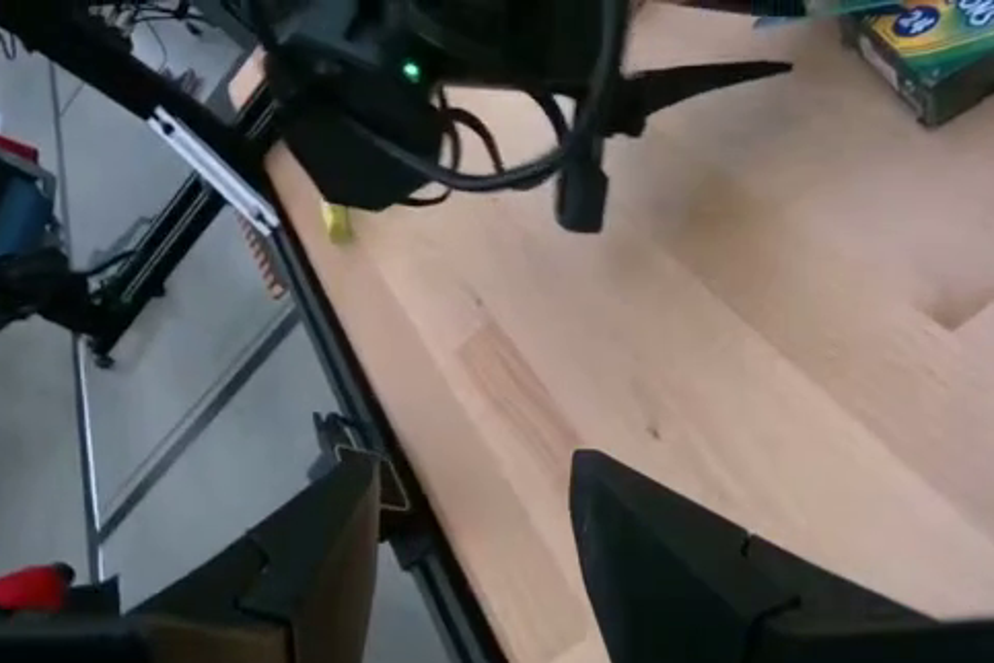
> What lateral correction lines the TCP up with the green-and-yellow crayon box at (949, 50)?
right: 20.1 centimeters
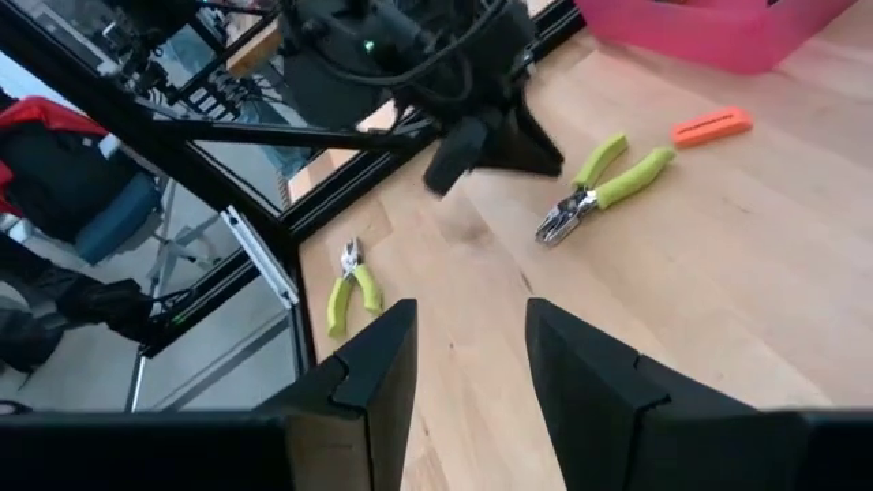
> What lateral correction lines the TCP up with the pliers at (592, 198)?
right: 12.9 centimeters
